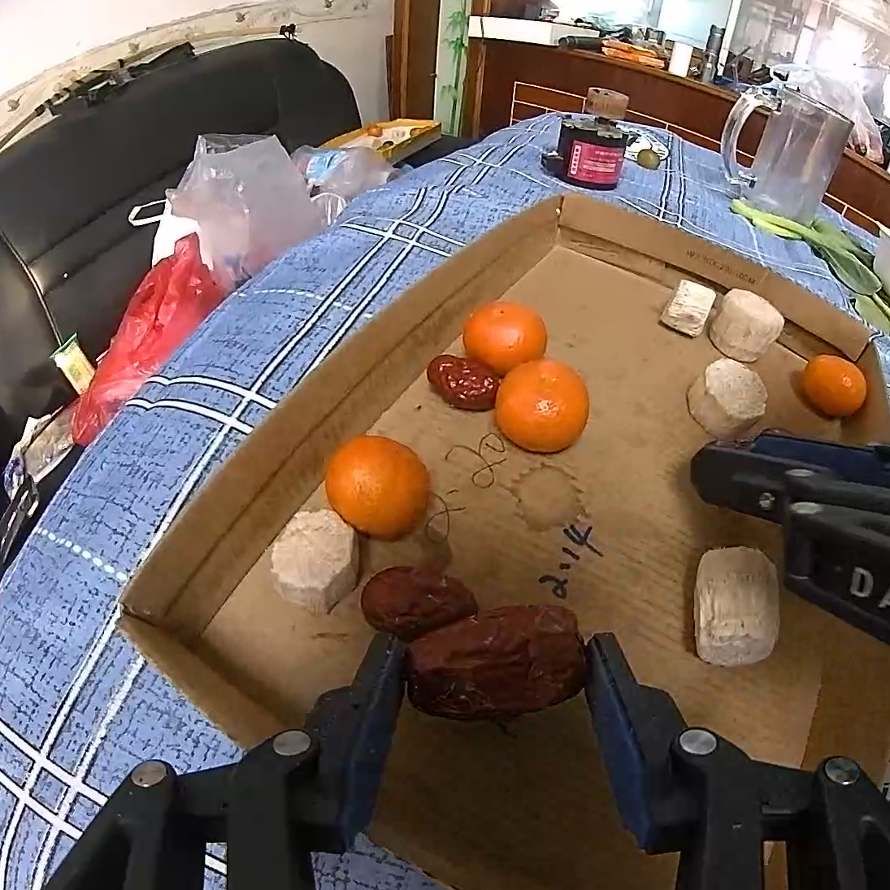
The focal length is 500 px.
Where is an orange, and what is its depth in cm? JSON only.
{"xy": [377, 483], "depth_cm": 13.9}
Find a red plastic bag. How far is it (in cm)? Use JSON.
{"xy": [179, 292], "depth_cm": 47.5}
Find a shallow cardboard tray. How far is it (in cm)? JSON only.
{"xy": [508, 813], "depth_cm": 11.8}
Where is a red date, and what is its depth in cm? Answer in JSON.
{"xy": [467, 384], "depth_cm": 18.0}
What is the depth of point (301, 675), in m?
0.133
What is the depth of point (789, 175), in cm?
32.6
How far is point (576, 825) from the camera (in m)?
0.117
